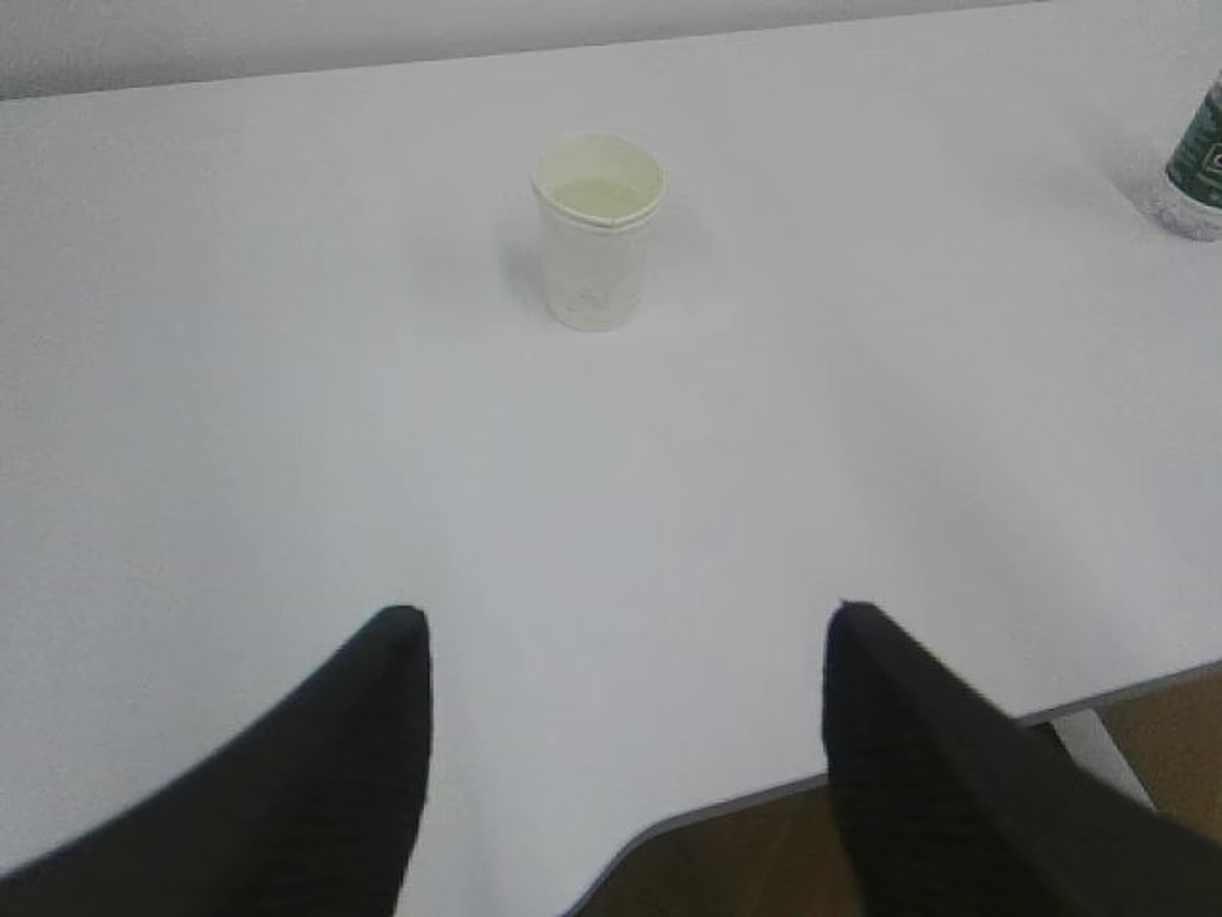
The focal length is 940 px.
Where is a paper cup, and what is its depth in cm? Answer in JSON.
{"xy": [596, 182], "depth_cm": 51.9}
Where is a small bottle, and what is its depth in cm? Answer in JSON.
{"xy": [1190, 182], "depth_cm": 57.5}
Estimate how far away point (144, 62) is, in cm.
67.6
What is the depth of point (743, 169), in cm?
61.8
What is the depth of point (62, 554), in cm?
41.3
